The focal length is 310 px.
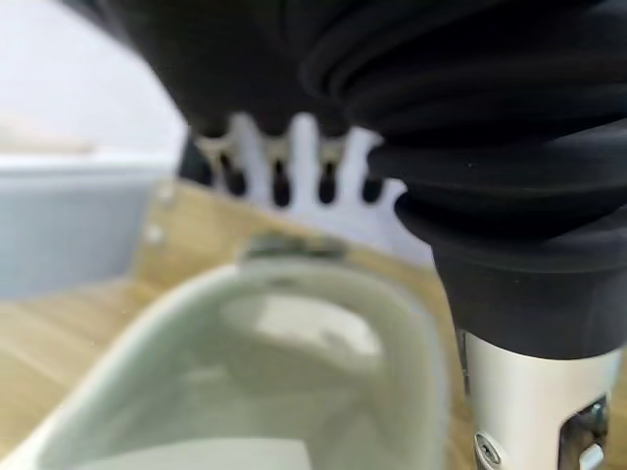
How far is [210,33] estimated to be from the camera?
0.07 meters

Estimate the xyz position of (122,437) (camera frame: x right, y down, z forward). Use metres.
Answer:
(-0.078, 0.073, 0.121)

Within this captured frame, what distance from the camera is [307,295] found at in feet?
0.54

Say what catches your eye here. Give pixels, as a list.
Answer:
- pale slipper [265,382]
- wooden shelf [59,338]

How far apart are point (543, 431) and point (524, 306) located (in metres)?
0.05

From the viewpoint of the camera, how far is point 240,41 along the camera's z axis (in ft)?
0.24

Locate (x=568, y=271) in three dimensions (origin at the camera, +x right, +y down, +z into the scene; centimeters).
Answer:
(5.3, 0.4, 6.5)

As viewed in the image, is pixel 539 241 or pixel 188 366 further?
pixel 188 366

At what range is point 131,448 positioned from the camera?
4.73 inches

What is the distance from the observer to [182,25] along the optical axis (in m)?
0.07

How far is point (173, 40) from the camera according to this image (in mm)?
74

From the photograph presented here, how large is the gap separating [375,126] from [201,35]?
0.05 meters

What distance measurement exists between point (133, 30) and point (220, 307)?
0.11 metres

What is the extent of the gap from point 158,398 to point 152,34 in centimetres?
13.6

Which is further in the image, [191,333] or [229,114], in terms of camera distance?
[191,333]

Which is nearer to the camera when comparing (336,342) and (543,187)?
(543,187)

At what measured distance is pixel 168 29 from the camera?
7.2cm

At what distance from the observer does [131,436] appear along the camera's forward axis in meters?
0.12
